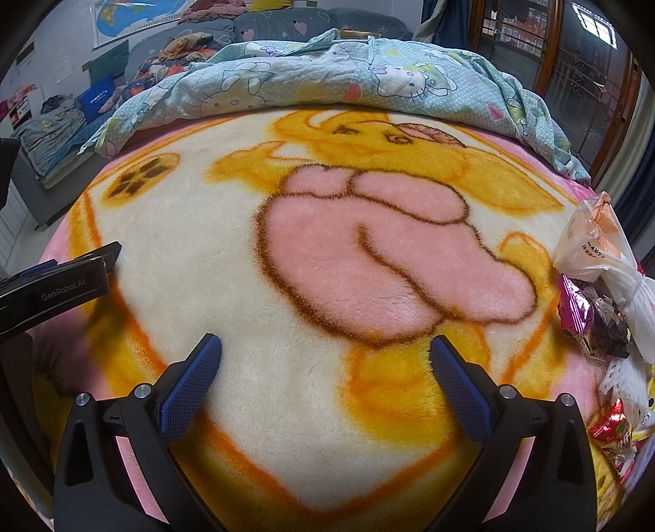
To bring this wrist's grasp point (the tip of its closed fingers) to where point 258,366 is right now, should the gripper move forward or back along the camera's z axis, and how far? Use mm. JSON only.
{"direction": "back", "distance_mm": 32}

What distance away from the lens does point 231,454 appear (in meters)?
0.07

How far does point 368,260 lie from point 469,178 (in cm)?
13.8

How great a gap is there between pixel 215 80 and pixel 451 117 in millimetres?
309

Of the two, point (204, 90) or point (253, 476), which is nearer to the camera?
point (253, 476)

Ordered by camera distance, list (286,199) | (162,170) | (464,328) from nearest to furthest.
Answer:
(464,328) → (286,199) → (162,170)

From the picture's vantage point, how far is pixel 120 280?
0.12 meters

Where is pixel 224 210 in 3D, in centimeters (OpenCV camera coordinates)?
(-6.6, -3.8, 15.3)

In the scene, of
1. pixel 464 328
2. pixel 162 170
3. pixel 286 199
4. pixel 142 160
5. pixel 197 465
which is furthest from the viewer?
pixel 142 160

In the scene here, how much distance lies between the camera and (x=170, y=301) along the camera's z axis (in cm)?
11.4

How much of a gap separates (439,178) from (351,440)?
189 mm

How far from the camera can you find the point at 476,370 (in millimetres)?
75

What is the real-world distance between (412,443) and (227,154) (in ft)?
0.81

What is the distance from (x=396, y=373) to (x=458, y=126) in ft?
1.06

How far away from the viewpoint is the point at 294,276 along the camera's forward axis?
12.4cm

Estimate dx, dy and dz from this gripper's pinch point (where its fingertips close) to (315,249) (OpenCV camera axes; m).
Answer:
(-0.007, -0.047, 0.004)

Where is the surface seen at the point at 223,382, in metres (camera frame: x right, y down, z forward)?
(-0.043, 0.048, 0.092)

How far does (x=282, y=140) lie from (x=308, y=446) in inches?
9.13

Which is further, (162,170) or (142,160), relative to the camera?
(142,160)

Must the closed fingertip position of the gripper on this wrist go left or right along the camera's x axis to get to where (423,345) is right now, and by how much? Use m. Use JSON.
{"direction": "right", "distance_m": 0.043}

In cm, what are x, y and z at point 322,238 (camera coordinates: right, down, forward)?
(-0.2, -1.6, 13.7)

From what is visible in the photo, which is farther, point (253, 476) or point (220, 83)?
point (220, 83)

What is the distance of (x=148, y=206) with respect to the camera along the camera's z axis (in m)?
0.16

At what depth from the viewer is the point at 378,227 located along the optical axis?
143 millimetres

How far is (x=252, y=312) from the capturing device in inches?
4.40

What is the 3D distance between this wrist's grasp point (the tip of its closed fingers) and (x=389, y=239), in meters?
0.06

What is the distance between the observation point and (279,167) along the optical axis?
18.3cm
